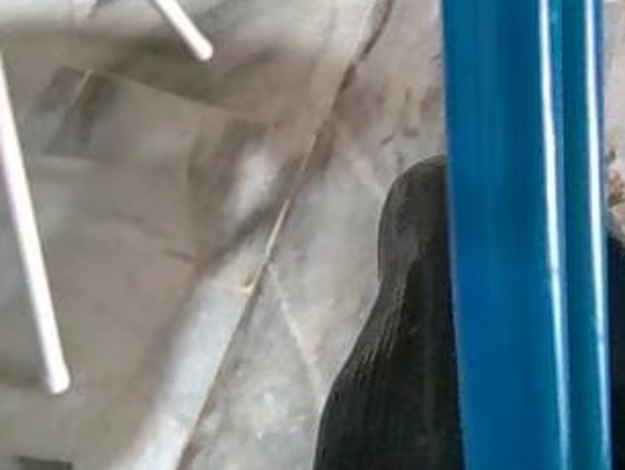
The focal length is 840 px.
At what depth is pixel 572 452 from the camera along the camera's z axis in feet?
0.18

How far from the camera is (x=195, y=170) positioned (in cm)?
95.3

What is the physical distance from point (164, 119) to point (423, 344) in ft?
3.12

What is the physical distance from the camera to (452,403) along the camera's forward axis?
0.207ft

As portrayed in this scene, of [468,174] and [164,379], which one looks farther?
[164,379]

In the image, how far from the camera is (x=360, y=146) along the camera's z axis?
36.47 inches

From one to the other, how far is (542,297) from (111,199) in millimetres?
935

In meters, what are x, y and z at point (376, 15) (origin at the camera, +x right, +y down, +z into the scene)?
(0.079, -0.272, 1.005)

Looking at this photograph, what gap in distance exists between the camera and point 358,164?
917mm

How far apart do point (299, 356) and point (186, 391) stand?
0.365 ft

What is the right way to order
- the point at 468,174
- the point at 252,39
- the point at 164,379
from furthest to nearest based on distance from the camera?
the point at 252,39, the point at 164,379, the point at 468,174

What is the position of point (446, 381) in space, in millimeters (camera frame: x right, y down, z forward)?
(10, 11, 64)

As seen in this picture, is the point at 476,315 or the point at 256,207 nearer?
the point at 476,315

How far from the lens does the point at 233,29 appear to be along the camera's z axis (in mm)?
1034

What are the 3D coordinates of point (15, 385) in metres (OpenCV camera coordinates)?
(-0.288, 0.145, 0.891)

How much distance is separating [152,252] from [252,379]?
18.4cm

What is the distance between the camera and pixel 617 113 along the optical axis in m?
0.88

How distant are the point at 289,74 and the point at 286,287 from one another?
0.27m

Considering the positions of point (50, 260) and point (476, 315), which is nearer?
point (476, 315)

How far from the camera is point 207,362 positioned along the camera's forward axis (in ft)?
2.80

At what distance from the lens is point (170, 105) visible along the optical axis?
99.9 centimetres

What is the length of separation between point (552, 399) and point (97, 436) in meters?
0.84

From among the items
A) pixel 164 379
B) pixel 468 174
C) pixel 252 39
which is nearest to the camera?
pixel 468 174
